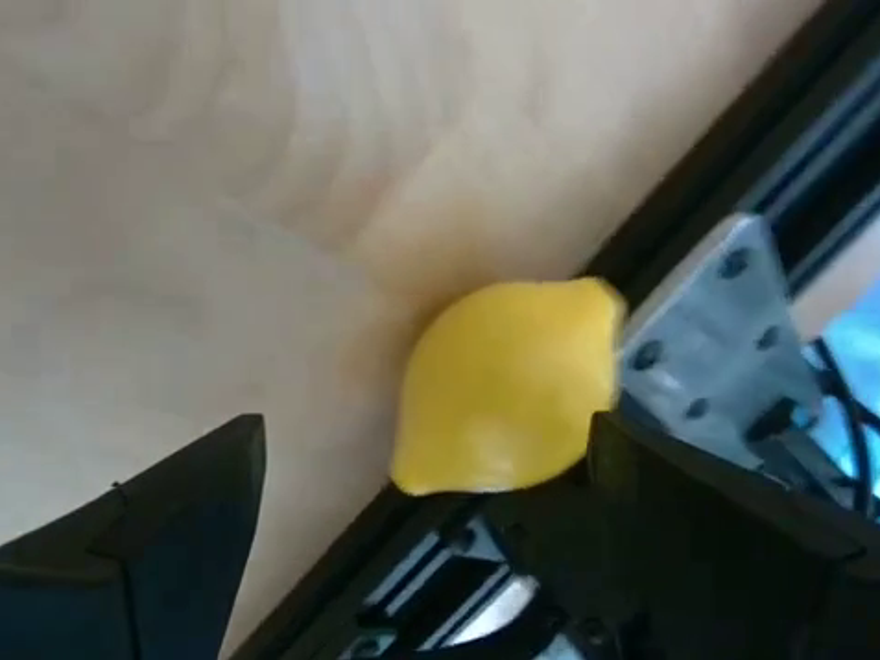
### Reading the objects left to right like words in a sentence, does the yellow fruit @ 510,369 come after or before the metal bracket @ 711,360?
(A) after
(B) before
B

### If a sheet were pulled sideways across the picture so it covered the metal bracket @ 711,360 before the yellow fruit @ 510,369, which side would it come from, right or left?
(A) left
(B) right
B

